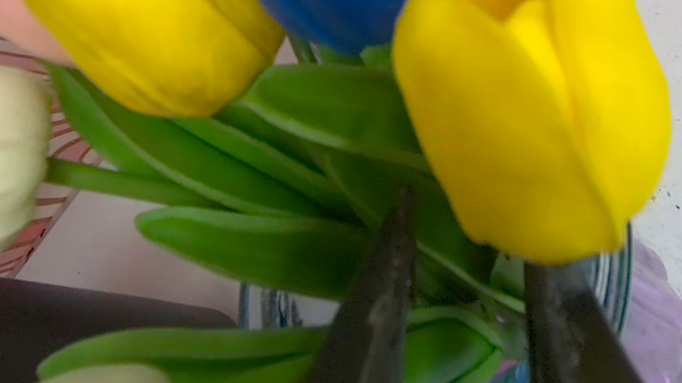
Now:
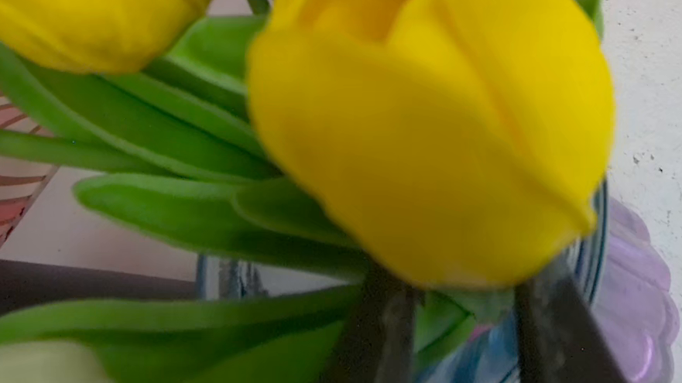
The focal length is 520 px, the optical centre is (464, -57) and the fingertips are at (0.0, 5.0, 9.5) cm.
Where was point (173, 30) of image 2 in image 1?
[248, 78]
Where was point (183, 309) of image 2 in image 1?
[232, 338]
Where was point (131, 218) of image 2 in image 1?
[184, 249]
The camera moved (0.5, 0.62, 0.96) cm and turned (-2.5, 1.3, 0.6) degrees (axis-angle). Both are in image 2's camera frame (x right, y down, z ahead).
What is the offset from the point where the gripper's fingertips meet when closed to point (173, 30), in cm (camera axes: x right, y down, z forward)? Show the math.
Same point in image 1: (248, 78)
Lens distortion: small
Without the rotation = (248, 78) rotated by (2.5, -1.3, -0.6) degrees = (238, 58)
Disparity in x = 238 - 173 = 65 px
Pixels from centre = 238 - 464 = -226 px
Depth = (focal length * move right - pixels from centre * move ahead) / disparity = (520 * 0.5 - (-226) * 0.96) / 65 = (260 - (-216.96)) / 65 = 476.96 / 65 = 7.3 cm
Right of the camera = (x - centre x) * depth / focal length = (173 - 464) * 7.3 / 520 = -4.1 cm
Down from the camera = (y - centre y) * depth / focal length = (30 - (-57)) * 7.3 / 520 = 1.2 cm
From the fingertips = (right, down, depth) - fingertips = (-4.1, 1.2, 7.3) - (0.0, 5.0, 9.5) = (-4.1, -3.8, -2.2) cm
Between the fingers? no
